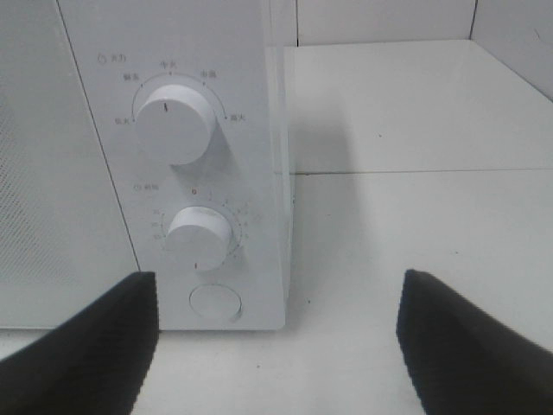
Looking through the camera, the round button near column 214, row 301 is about 30cm away.
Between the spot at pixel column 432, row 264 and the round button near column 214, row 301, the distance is 21cm.
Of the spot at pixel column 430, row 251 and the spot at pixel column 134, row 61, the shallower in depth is the spot at pixel column 134, row 61.
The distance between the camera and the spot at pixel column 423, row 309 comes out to 10cm.
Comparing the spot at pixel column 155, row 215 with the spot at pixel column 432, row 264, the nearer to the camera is the spot at pixel column 155, row 215.
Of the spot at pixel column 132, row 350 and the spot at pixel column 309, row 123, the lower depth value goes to the spot at pixel column 132, row 350.
